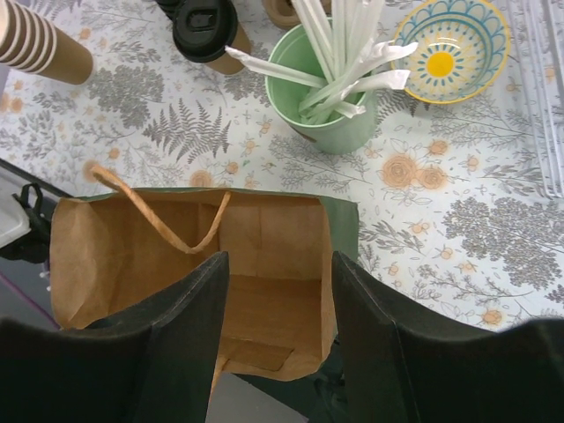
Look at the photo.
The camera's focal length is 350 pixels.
Query: Please identify whether the cup or the small patterned bowl near (463, 35) is farther from the gripper's fingertips.
Result: the small patterned bowl
Query: Direction in the image for moving the cup to the lid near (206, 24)? Answer up or down.
Result: up
Query: Horizontal direction for moving the small patterned bowl near (463, 35) to the lid? (left/right)
Result: left
